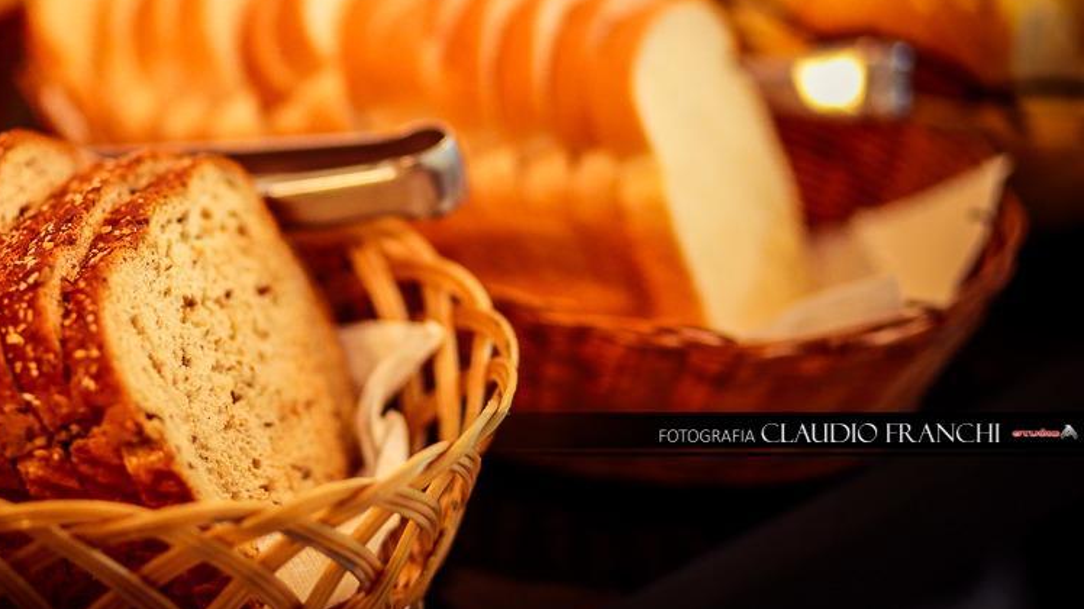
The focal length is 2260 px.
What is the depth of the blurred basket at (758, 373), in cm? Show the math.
Endpoints: (489, 291), (1000, 291)
True size ~ 13.7 cm
Apparent size = 1000 - 489 = 511 px
Distance from the camera = focal length * true size / apparent size = 2260 * 13.7 / 511 = 60.6 cm
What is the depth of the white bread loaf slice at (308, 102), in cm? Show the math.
Endpoints: (269, 118), (356, 118)
True size ~ 2.6 cm
Apparent size = 356 - 269 = 87 px
Distance from the camera = focal length * true size / apparent size = 2260 * 2.6 / 87 = 67.5 cm
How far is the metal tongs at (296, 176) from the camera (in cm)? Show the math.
Endpoints: (163, 151), (444, 128)
True size ~ 7.3 cm
Apparent size = sqrt((444 - 163)**2 + (151 - 128)**2) = 282 px
Distance from the camera = focal length * true size / apparent size = 2260 * 7.3 / 282 = 58.5 cm
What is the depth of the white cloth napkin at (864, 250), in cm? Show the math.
Endpoints: (747, 339), (1008, 160)
True size ~ 9.7 cm
Apparent size = sqrt((1008 - 747)**2 + (339 - 160)**2) = 316 px
Distance from the camera = focal length * true size / apparent size = 2260 * 9.7 / 316 = 69.4 cm
